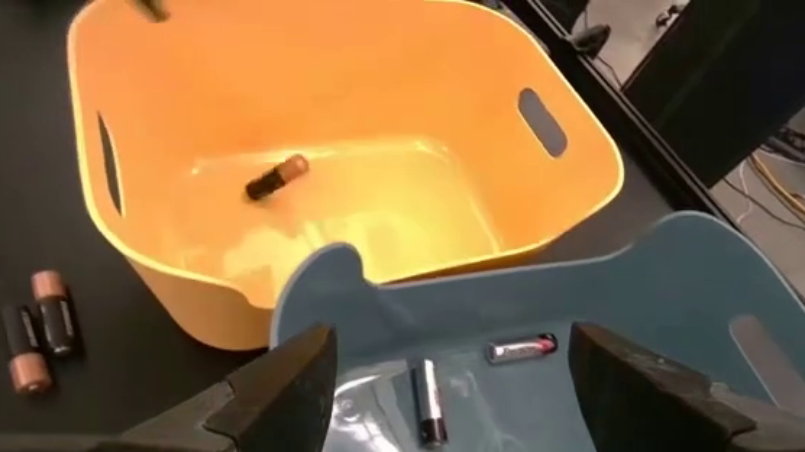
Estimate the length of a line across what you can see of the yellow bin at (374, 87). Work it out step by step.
Actual span ≈ 26.8 cm
Edges: (80, 175), (624, 175)
Apparent span = 624 - 80 = 544 px
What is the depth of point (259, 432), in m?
0.066
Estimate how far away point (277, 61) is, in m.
0.319
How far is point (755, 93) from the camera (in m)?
1.207
